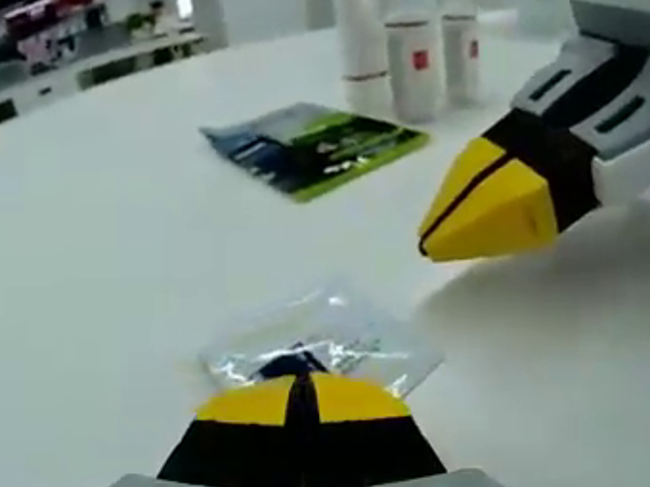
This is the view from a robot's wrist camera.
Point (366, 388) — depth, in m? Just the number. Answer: 0.102
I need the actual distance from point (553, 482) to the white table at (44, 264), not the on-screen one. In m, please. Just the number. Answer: 0.256
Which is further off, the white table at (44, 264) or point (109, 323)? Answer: white table at (44, 264)
